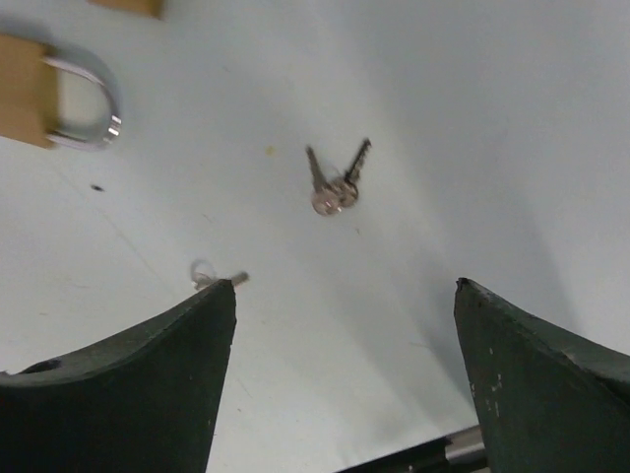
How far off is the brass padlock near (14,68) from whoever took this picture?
26.4 cm
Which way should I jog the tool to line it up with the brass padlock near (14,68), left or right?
left
